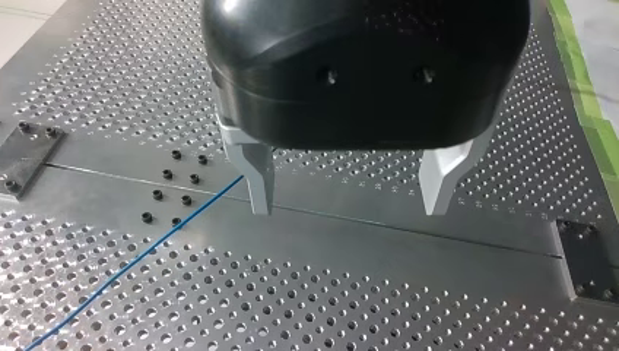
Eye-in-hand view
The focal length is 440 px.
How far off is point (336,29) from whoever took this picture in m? 0.076 metres
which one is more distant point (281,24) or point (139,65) point (139,65)
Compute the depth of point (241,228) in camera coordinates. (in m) 0.459 metres
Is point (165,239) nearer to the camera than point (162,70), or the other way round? point (165,239)
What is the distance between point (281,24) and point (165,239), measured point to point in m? 0.397 metres
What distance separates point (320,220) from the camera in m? 0.479 metres
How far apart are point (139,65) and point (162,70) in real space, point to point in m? 0.033 metres
